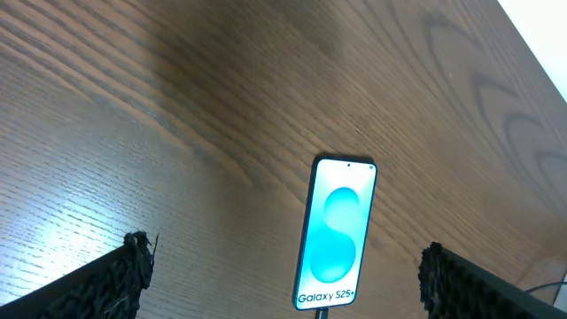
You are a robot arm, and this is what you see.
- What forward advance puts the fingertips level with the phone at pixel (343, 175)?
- 18.2 centimetres
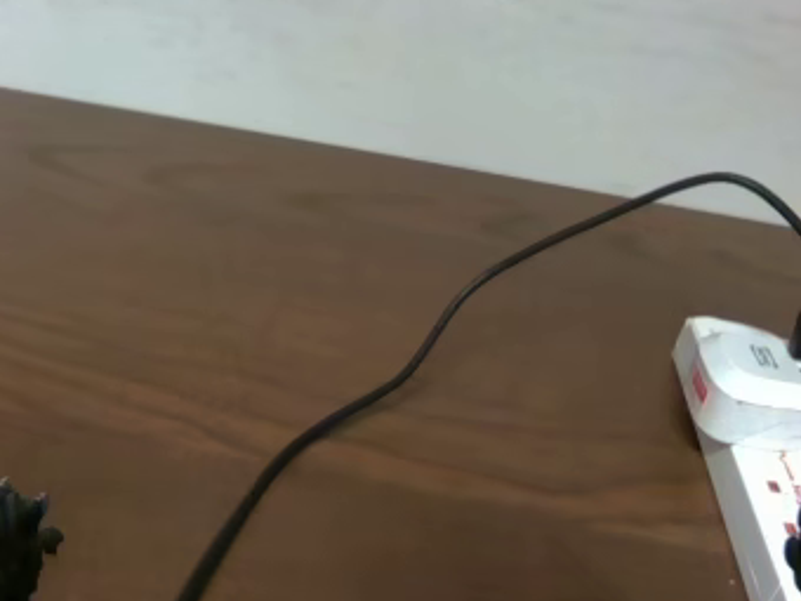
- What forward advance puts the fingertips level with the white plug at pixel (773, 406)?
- 19.3 centimetres
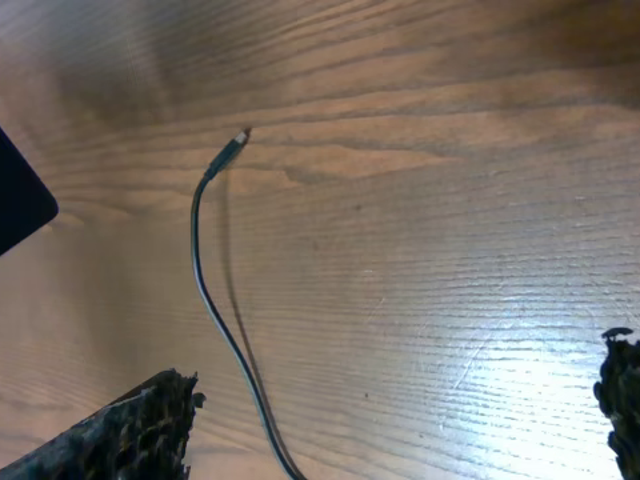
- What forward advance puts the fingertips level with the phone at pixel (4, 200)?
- 13.0 centimetres
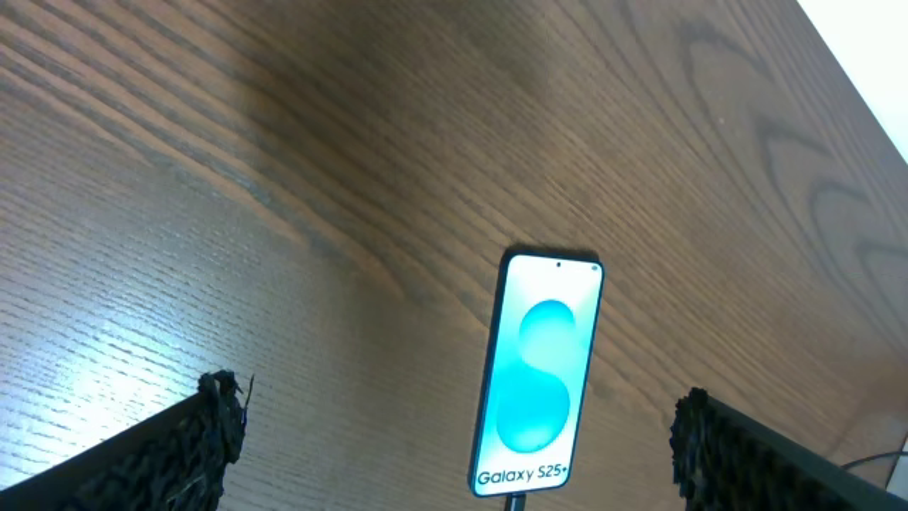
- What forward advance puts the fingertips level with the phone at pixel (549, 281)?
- 18.2 centimetres
